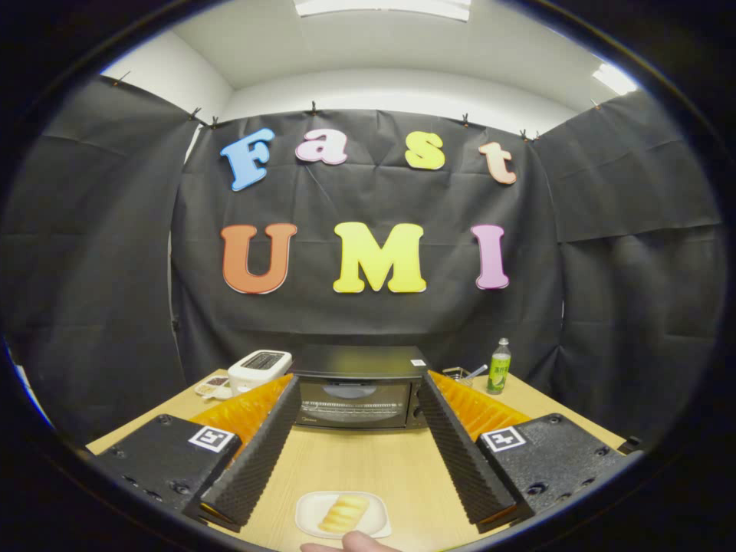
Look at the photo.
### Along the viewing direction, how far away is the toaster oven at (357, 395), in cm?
Around 42.0 centimetres.

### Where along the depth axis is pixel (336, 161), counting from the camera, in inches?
Around 39.6 inches.

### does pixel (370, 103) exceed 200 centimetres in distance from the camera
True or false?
False.

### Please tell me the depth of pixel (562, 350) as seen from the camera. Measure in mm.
Around 850 millimetres.

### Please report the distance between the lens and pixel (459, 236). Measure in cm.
Around 97.0 centimetres.

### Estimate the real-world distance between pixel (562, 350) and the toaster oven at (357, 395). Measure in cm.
Around 102.5 centimetres.

